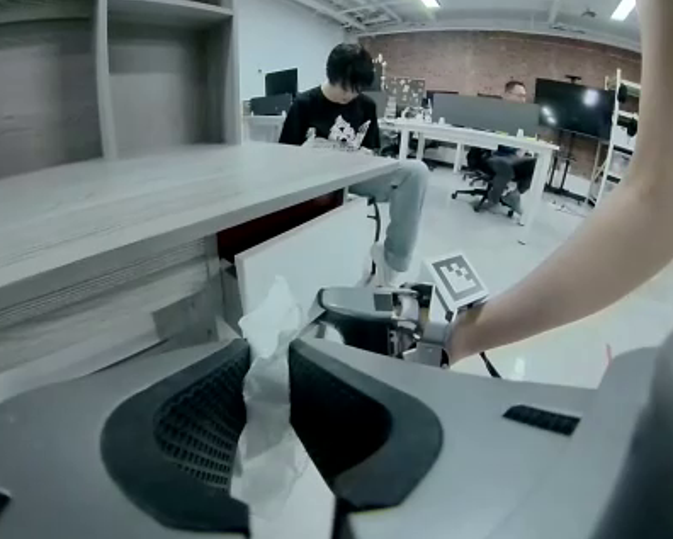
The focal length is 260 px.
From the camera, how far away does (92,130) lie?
0.291 m

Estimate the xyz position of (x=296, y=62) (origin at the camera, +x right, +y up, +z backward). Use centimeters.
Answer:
(-52.3, 347.9, -341.8)

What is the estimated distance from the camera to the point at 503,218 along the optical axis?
2094 millimetres

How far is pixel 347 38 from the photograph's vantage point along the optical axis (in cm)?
409.3

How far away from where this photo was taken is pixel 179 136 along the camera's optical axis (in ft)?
1.479

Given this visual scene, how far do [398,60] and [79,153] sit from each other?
17.569 ft

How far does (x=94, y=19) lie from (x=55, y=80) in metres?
0.134

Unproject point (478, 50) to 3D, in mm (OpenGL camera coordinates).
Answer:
(2700, 3513, -3313)

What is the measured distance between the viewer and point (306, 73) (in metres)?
3.691

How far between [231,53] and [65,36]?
0.340m

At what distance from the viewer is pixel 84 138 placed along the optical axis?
0.936ft

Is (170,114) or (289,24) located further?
(289,24)

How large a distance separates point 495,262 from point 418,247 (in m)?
0.485

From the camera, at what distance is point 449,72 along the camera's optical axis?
12.055 feet

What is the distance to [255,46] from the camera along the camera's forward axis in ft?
9.002

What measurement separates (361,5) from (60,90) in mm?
5277

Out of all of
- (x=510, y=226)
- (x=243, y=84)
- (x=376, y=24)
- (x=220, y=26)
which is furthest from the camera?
(x=376, y=24)

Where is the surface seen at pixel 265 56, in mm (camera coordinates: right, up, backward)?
(-937, 3206, -2941)

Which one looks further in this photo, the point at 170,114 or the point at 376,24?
the point at 376,24

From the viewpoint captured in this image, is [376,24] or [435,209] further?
[376,24]

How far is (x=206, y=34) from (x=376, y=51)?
16.751 feet

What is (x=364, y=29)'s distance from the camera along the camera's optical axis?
12.194 ft

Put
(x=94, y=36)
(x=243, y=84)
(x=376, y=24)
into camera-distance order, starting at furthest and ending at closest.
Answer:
(x=376, y=24)
(x=243, y=84)
(x=94, y=36)
